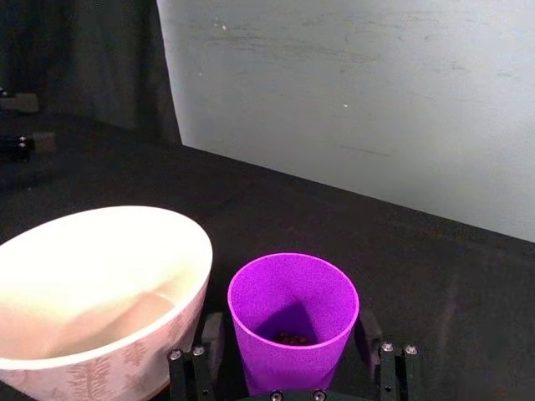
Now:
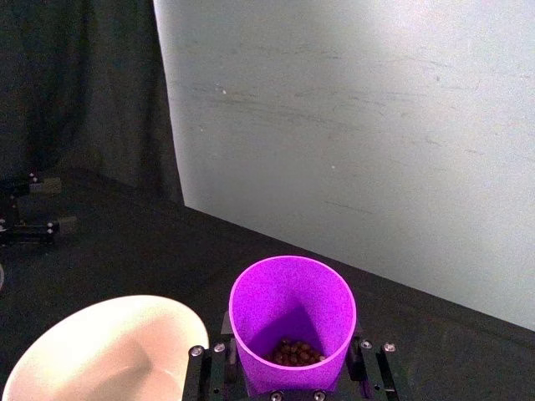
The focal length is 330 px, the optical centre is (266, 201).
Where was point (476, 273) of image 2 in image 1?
[502, 216]
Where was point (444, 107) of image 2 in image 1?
[475, 24]
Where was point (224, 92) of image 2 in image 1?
[224, 27]
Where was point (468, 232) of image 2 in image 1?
[495, 170]
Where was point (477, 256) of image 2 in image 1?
[504, 196]
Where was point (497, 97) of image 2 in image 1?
out of view
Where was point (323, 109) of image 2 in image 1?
[334, 38]
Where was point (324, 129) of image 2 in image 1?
[336, 62]
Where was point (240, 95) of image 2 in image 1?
[241, 30]
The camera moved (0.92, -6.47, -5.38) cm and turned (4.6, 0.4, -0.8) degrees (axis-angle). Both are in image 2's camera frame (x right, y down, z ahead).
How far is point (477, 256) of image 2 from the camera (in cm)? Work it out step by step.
In image 1: (504, 196)
Lens distortion: small
Without the rotation = (504, 196) rotated by (-4.6, -0.4, 0.8) degrees = (501, 226)
Shift in y = 226 − 256 = -30 px
Pixels from centre = 226 − 201 = 25 px
Depth = (focal length × move down − pixels from centre × move ahead) ÷ shift = (330 × (-6.47) − 25 × (-5.38)) ÷ (-30) = (-2135.1 − (-134.5)) ÷ (-30) = -2000.6 ÷ (-30) = 66.7 cm
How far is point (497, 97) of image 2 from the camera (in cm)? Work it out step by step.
In image 1: out of view, so can't triangulate
Depth ≈ 55.6 cm
